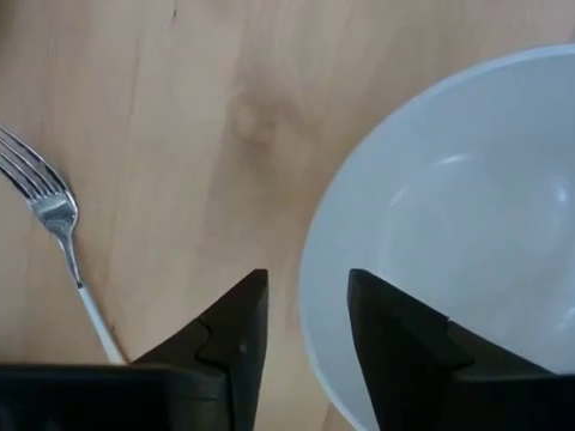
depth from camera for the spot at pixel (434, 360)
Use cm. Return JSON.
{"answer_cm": 6.1}

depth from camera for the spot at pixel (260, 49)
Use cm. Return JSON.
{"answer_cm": 18.2}

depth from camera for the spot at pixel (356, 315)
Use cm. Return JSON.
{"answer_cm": 9.6}

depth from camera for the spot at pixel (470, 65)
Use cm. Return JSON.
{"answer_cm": 18.2}

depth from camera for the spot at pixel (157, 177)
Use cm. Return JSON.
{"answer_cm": 19.6}

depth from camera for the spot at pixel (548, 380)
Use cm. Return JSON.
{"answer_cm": 3.9}

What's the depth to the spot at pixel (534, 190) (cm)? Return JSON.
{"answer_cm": 18.0}

